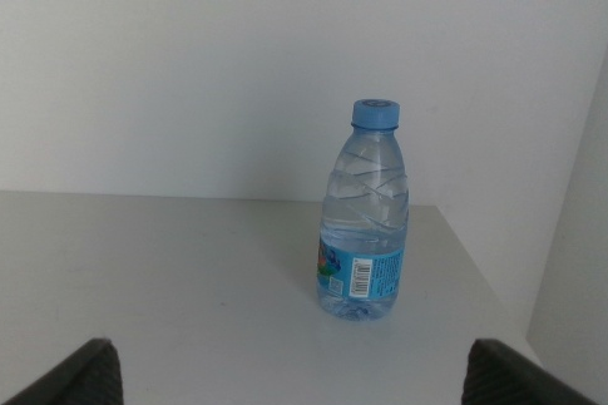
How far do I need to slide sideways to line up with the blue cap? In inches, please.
Right 2.6in
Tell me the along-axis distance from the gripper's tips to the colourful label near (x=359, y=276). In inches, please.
11.2in
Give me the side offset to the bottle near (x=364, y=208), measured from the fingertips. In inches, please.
Right 2.5in
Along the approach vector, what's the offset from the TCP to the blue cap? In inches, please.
11.3in
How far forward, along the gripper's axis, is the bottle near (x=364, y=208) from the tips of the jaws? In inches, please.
11.3in
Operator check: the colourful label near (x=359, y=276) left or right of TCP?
Right
